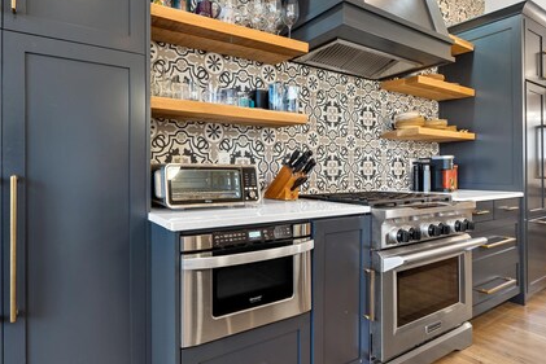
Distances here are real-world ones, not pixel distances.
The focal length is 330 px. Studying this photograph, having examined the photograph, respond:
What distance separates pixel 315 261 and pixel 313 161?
68 cm

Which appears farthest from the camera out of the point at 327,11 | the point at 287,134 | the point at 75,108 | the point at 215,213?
the point at 287,134

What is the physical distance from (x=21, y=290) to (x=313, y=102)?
6.89ft

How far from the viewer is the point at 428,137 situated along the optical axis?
3140mm

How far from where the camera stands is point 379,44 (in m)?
2.14

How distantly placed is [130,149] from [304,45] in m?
1.23

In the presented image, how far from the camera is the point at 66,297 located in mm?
1215

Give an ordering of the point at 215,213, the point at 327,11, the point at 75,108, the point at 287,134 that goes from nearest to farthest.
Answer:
1. the point at 75,108
2. the point at 215,213
3. the point at 327,11
4. the point at 287,134

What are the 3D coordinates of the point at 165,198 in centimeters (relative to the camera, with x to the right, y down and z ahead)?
(-49, 7, 146)

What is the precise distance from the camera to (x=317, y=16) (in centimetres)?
198

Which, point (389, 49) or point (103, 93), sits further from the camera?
point (389, 49)

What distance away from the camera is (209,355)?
132cm

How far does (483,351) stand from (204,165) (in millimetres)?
2092

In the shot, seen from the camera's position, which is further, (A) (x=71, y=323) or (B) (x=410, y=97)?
(B) (x=410, y=97)

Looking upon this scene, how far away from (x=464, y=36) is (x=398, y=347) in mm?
3014

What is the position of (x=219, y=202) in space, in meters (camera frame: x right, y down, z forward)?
(-0.27, 0.10, 1.60)

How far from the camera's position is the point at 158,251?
136cm

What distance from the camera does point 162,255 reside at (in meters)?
1.32

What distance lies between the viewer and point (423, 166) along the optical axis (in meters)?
3.23

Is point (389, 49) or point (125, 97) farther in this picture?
point (389, 49)

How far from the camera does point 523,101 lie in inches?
124

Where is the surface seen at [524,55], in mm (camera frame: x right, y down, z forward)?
(2138, -1111, 3125)

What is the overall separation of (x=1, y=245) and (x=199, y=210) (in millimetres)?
756
